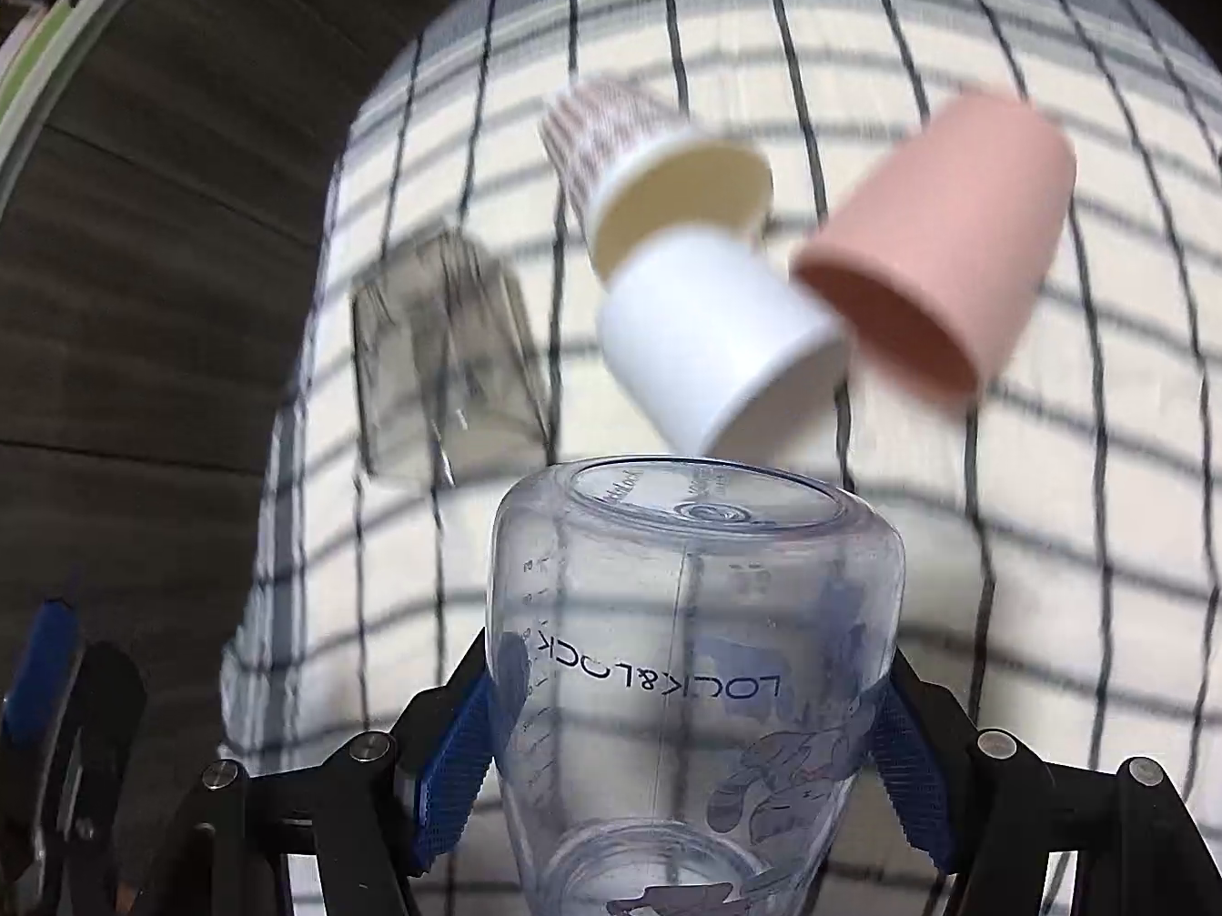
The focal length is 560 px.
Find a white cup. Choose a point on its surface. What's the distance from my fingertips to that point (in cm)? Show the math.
Where the fingertips would meet: pixel (686, 643), depth ≈ 12.9 cm
White cup: pixel (725, 353), depth ≈ 14.4 cm
Forward = object depth - fingertip depth = 14.4 - 12.9 = 1.5 cm
Right of the fingertips ≈ 1.0 cm
Down from the fingertips ≈ -7.2 cm
Straight-line distance = sqrt(forward^2 + right^2 + down^2) = sqrt(1.5^2 + 1.0^2 + (-7.2)^2) = 7.4 cm
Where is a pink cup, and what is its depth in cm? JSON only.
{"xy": [937, 255], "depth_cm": 12.6}
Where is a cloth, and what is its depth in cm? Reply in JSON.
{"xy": [1125, 534], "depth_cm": 16.4}
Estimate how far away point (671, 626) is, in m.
0.07
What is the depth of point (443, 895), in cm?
22.8
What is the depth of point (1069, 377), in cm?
17.4
